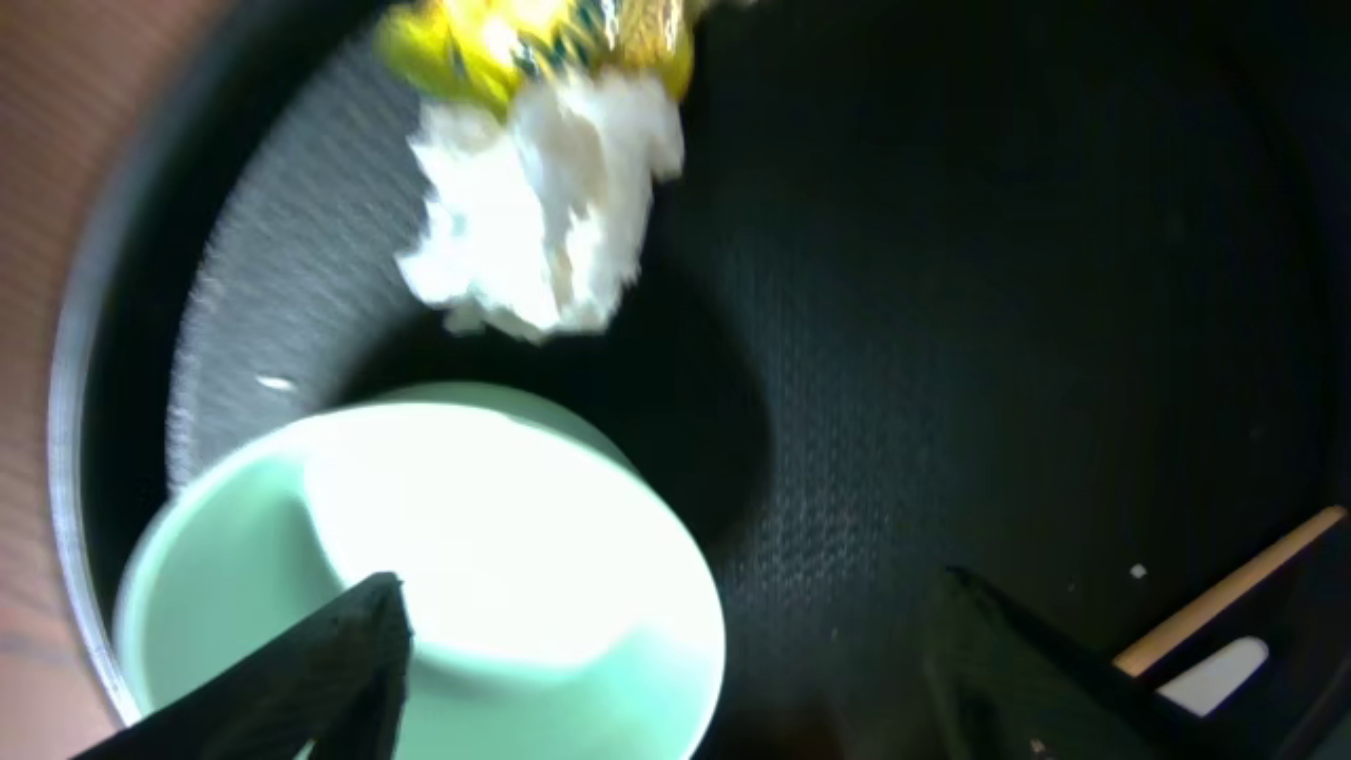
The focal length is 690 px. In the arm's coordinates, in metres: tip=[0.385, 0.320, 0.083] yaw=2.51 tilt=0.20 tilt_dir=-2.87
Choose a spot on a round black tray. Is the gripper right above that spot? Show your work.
Round black tray: pixel (963, 355)
Where the gripper would land: (628, 421)
Gap right in the picture ≈ 0.090 m
Gap up in the picture ≈ 0.015 m
Picture right, in the arm's axes = (cos(yaw), sin(yaw)) = (cos(2.51), sin(2.51)) = (-0.807, 0.590)
Picture up, in the arm's axes = (-sin(yaw), cos(yaw)) = (-0.590, -0.807)
Move = gap right · picture right + gap up · picture up = 0.090 · (-0.807, 0.590) + 0.015 · (-0.590, -0.807) = (-0.081, 0.041) m
Target = tip + move = (0.385, 0.320) + (-0.081, 0.041) = (0.304, 0.361) m
Length of the move = √((-0.081)² + 0.041²) = 0.091 m
Lined up (within 0.02 m)? 0.091 ≥ 0.02, so no
